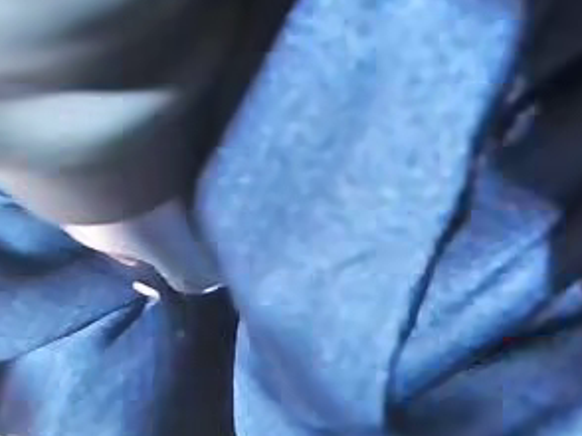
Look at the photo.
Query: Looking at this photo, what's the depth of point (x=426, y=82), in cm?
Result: Approximately 6.0cm
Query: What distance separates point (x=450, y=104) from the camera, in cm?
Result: Approximately 5.8cm
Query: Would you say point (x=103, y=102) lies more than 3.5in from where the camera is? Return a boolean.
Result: False
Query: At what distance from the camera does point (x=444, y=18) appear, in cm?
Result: Approximately 5.7cm
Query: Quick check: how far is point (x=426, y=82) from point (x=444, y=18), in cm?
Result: Approximately 0.6cm
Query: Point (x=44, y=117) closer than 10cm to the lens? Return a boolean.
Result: True
